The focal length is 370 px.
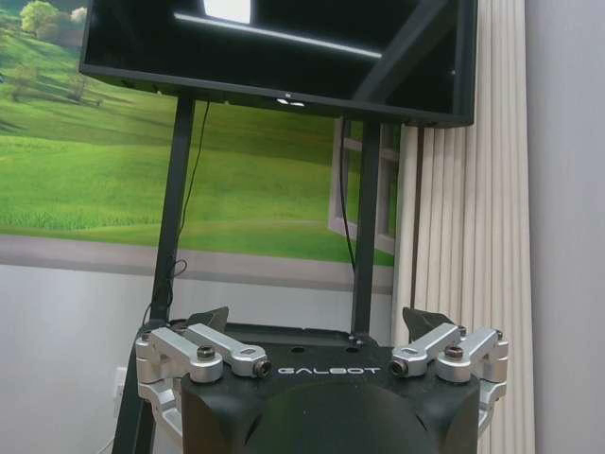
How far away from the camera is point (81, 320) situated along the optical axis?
104.1cm

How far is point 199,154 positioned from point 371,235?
564 millimetres

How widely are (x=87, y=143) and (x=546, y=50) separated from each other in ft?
4.512

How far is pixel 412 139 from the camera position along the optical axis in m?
1.054

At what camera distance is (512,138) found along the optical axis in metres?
1.052

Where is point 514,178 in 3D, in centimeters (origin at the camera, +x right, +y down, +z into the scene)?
(61.3, -14.9, 103.9)

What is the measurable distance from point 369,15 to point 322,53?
0.547ft

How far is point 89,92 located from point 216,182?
47.4 centimetres

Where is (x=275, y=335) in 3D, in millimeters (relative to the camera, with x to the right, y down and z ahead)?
(-53, 248, 879)

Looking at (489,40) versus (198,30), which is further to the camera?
(489,40)

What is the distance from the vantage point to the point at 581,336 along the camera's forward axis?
877 millimetres

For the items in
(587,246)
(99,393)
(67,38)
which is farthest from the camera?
(67,38)

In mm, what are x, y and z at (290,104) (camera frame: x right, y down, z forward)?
(-18, -316, 924)

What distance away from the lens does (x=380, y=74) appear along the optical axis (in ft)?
3.085

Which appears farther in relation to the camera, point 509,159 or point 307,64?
point 509,159

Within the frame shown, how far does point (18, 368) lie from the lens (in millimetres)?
1015

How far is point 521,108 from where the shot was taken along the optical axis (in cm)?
106.7

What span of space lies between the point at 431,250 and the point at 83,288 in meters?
0.982

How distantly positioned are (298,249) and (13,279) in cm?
81.1

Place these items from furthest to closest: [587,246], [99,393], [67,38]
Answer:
[67,38] > [99,393] > [587,246]

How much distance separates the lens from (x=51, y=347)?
1027 millimetres

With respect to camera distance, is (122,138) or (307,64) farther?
(122,138)

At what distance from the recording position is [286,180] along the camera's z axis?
112.9cm
